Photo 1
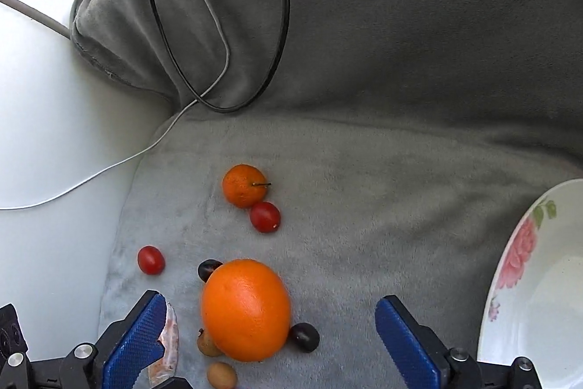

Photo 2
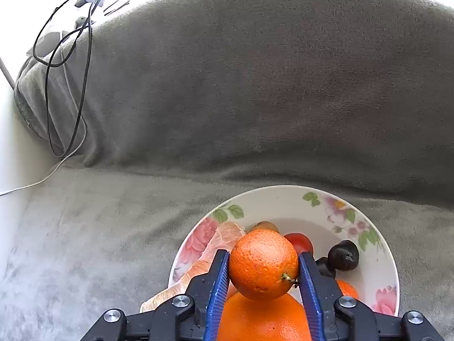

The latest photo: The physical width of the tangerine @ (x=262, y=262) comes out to 3.4 centimeters.
